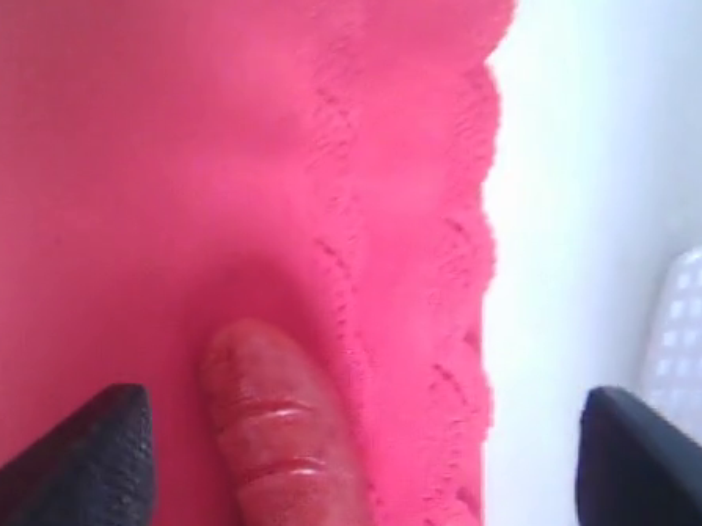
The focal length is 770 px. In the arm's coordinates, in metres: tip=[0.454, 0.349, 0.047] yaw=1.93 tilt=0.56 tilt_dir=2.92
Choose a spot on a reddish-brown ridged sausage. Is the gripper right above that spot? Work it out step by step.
Reddish-brown ridged sausage: at (278, 485)
Where the gripper would land: (291, 404)
Offset right in the picture ~ -0.002 m
Offset up in the picture ~ -0.017 m
Picture right, in the arm's axes = (cos(yaw), sin(yaw)) = (cos(1.93), sin(1.93)) = (-0.352, 0.936)
Picture up, in the arm's axes = (-sin(yaw), cos(yaw)) = (-0.936, -0.352)
Move = offset right * picture right + offset up * picture up = -0.002 * (-0.352, 0.936) + (-0.017) * (-0.936, -0.352) = (0.017, 0.004) m
Goal = tip + move = (0.454, 0.349) + (0.017, 0.004) = (0.471, 0.353) m
Distance to move = sqrt(0.017**2 + 0.004**2) = 0.017 m
Lined up (within 0.02 m)? 0.017 < 0.02, so yes
